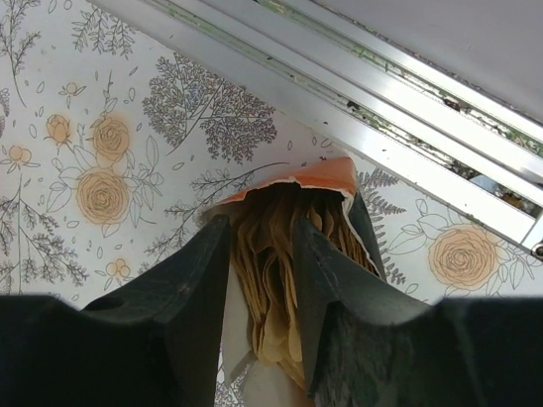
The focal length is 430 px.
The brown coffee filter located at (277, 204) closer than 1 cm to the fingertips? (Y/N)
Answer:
N.
